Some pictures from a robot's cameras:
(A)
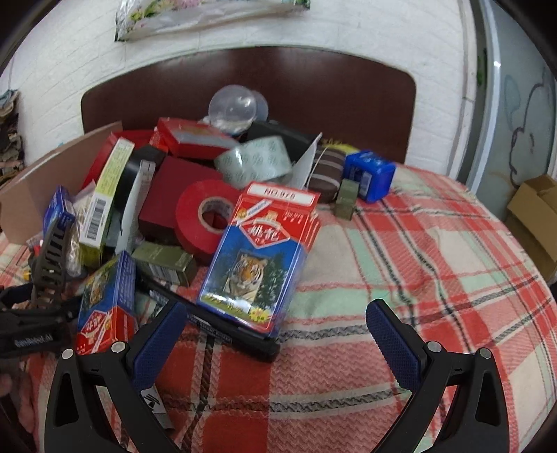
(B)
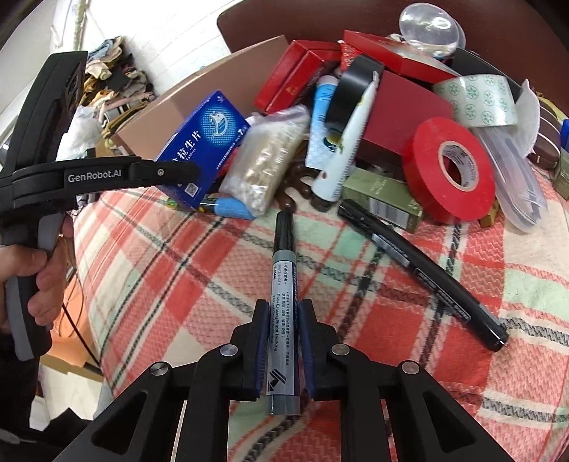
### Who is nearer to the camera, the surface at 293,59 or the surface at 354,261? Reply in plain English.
Measured from the camera, the closer of the surface at 293,59 and the surface at 354,261 is the surface at 354,261.

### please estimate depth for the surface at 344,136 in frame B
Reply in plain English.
Seen from the camera, the surface at 344,136 in frame B lies at a depth of 13.9cm.

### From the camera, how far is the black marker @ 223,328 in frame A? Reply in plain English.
The photo places the black marker @ 223,328 in frame A at a depth of 12.1cm.

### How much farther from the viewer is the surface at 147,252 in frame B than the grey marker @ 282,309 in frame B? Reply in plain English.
The depth of the surface at 147,252 in frame B exceeds that of the grey marker @ 282,309 in frame B by 11.8cm.

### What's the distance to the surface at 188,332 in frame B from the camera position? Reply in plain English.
The surface at 188,332 in frame B is at a depth of 14.8cm.

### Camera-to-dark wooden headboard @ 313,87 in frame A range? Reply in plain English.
Seen from the camera, the dark wooden headboard @ 313,87 in frame A lies at a depth of 34.7cm.

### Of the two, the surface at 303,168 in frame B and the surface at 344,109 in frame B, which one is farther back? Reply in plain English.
Between the surface at 303,168 in frame B and the surface at 344,109 in frame B, the one lying at greater depth is the surface at 303,168 in frame B.

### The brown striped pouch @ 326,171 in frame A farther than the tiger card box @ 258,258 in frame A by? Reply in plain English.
Measured from the camera, the brown striped pouch @ 326,171 in frame A sits behind the tiger card box @ 258,258 in frame A by 11.8cm.

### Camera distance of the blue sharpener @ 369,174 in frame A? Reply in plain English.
Along the camera's viewing axis, the blue sharpener @ 369,174 in frame A is 24.4cm out.

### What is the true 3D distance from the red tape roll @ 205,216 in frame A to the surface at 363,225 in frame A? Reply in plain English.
The 3D distance between the red tape roll @ 205,216 in frame A and the surface at 363,225 in frame A comes to 16.7cm.

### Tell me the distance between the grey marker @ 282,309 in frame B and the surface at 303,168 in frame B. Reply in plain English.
The actual distance between the grey marker @ 282,309 in frame B and the surface at 303,168 in frame B is close to 13.4cm.

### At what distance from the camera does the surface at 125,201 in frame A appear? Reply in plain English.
The distance from the camera to the surface at 125,201 in frame A comes out to 15.5cm.

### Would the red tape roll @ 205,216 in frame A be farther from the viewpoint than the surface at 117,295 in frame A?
yes

